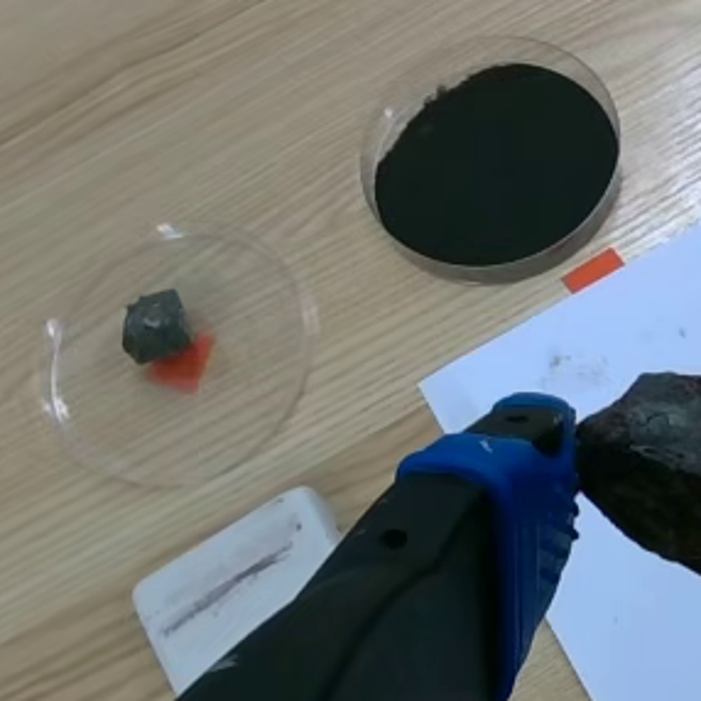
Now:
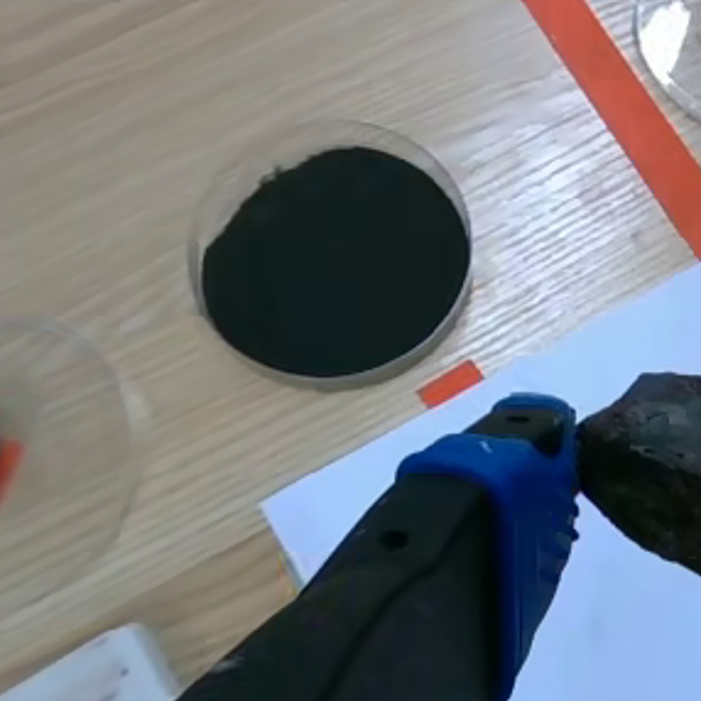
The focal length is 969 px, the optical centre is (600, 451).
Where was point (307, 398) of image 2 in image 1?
[461, 288]
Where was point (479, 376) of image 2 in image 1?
[619, 262]
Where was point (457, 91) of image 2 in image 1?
[596, 3]
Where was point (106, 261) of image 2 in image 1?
[284, 177]
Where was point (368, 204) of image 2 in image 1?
[515, 111]
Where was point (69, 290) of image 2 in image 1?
[253, 204]
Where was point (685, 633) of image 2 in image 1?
out of view
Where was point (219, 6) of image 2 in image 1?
out of view
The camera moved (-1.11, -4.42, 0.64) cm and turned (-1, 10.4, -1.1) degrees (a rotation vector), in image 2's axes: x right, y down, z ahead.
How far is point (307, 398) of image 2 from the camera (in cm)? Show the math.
Match in image 1: (461, 288)
Lens distortion: small
Without the rotation = (461, 288) rotated by (1, -10.4, 1.1) degrees = (277, 258)
Disparity in y = 258 - 398 = -140 px
Pixels from centre = 258 - 451 = -193 px
Depth = (focal length × move down - pixels from centre × move ahead) / disparity = (969 × (-4.42) - (-193) × 0.64) / (-140) = (-4282.98 - (-123.52)) / (-140) = -4159.46 / (-140) = 29.7 cm
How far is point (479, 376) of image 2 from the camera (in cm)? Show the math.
Match in image 1: (619, 262)
Lens distortion: small
Without the rotation = (619, 262) rotated by (1, -10.4, 1.1) degrees = (445, 241)
Disparity in y = 241 - 376 = -135 px
Pixels from centre = 241 - 451 = -210 px
Depth = (focal length × move down - pixels from centre × move ahead) / disparity = (969 × (-4.42) - (-210) × 0.64) / (-135) = (-4282.98 - (-134.4)) / (-135) = -4148.58 / (-135) = 30.7 cm
